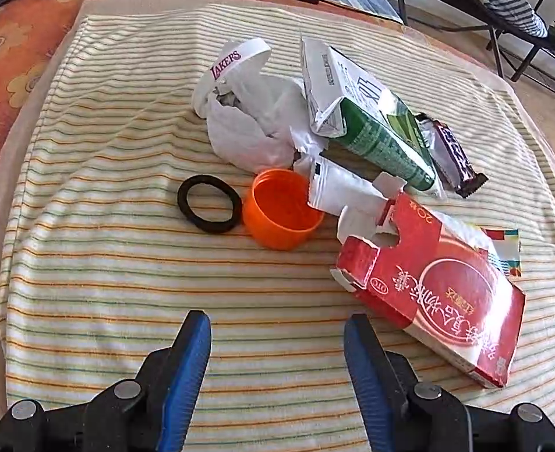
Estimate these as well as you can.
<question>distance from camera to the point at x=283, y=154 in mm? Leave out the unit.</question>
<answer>225</answer>
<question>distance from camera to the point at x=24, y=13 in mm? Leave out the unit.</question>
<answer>330</answer>
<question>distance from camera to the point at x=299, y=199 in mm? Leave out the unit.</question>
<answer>225</answer>
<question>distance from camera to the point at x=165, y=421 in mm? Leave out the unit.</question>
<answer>67</answer>
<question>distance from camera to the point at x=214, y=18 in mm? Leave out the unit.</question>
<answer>334</answer>
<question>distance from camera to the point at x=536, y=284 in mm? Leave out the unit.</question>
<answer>262</answer>
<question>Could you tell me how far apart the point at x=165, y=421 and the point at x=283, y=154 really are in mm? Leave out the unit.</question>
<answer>183</answer>
